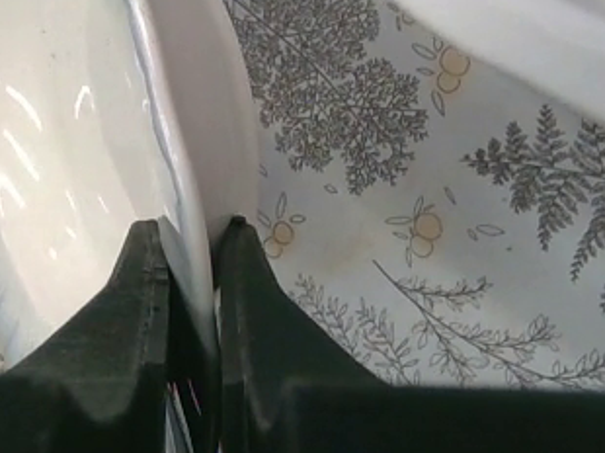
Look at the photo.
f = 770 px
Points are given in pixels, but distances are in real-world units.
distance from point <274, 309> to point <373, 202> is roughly 7.8 in
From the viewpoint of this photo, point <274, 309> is 4.0 in away.
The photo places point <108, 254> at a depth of 7.8 in.
